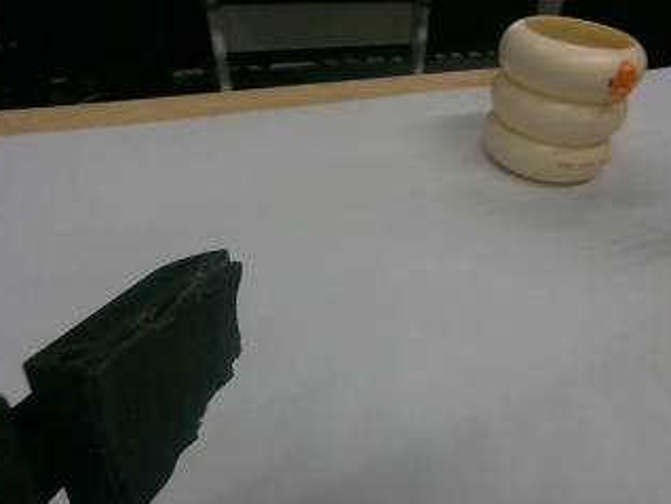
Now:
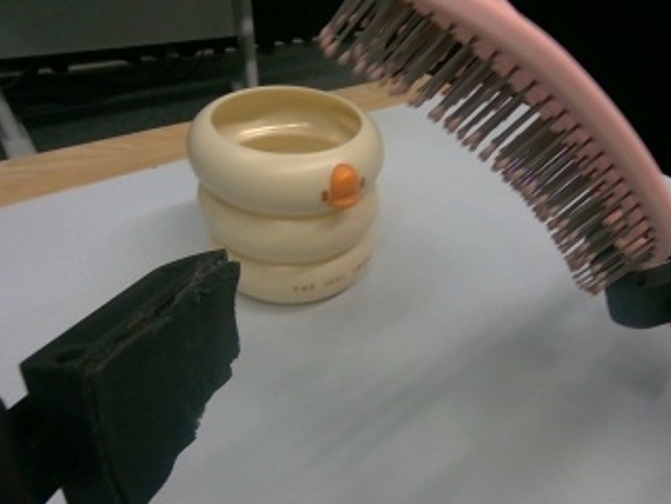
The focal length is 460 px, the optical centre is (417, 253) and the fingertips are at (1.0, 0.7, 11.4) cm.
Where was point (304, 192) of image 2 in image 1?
[595, 77]
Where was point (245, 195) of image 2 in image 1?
[546, 76]
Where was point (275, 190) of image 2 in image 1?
[573, 73]
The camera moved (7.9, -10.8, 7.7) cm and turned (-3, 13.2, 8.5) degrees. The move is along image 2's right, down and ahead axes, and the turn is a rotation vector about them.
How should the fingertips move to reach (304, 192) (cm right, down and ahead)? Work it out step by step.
Match in image 1: (595, 77)
Lens distortion: small
With the camera's turn undone = (595, 77) rotated by (3, -13.2, -8.5) degrees = (456, 43)
Disparity in x = 456 - 304 = 152 px
Pixels from centre = 456 - 417 = 39 px
Depth = (focal length × move right - pixels from centre × move ahead) / disparity = (460 × 7.9 - 39 × 7.7) / 152 = (3634 - 300.3) / 152 = 3333.7 / 152 = 21.9 cm
Right of the camera = (x - centre x) × depth / focal length = (304 - 417) × 21.9 / 460 = -5.4 cm
Down from the camera = (y - centre y) × depth / focal length = (192 - 253) × 21.9 / 460 = -2.9 cm
From the fingertips = (right, down, depth) - fingertips = (-5.4, -2.9, 21.9) - (1.0, 0.7, 11.4) = (-6.4, -3.6, 10.5) cm
If I closed now, would that point be between the fingertips? no
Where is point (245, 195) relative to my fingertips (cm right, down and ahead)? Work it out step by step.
Match in image 1: (546, 76)
Lens distortion: small
With the camera's turn undone = (546, 76) rotated by (3, -13.2, -8.5) degrees = (410, 44)
Disparity in x = 410 - 245 = 165 px
Pixels from centre = 410 - 417 = -7 px
Depth = (focal length × move right - pixels from centre × move ahead) / disparity = (460 × 7.9 - (-7) × 7.7) / 165 = (3634 - (-53.9)) / 165 = 3687.9 / 165 = 22.4 cm
Right of the camera = (x - centre x) × depth / focal length = (245 - 417) × 22.4 / 460 = -8.4 cm
Down from the camera = (y - centre y) × depth / focal length = (195 - 253) × 22.4 / 460 = -2.8 cm
From the fingertips = (right, down, depth) - fingertips = (-8.4, -2.8, 22.4) - (1.0, 0.7, 11.4) = (-9.4, -3.5, 11.0) cm
If I closed now, would that point be between the fingertips? no
